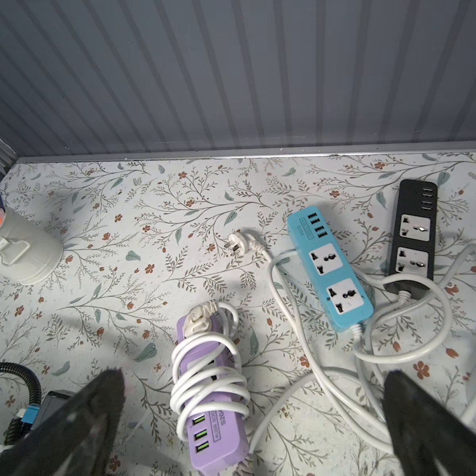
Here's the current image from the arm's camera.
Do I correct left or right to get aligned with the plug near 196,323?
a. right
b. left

b

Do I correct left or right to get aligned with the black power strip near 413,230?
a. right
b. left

a

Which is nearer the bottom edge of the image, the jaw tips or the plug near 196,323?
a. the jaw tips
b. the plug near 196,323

a

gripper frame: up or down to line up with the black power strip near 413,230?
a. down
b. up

a

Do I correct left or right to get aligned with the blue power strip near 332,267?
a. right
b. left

a

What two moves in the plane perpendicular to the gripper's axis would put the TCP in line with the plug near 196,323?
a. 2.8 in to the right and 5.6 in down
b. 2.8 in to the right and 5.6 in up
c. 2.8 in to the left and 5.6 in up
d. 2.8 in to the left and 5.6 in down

d

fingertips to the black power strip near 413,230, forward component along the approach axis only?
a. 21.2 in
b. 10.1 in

b

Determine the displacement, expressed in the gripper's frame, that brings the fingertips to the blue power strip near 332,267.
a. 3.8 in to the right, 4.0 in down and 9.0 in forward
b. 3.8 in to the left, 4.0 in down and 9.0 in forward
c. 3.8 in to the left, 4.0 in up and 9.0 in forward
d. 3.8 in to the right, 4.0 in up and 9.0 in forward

a

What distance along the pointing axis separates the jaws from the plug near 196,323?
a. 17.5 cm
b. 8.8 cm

a

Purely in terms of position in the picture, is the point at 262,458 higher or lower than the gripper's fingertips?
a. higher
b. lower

b

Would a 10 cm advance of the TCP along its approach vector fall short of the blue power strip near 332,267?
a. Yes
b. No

a

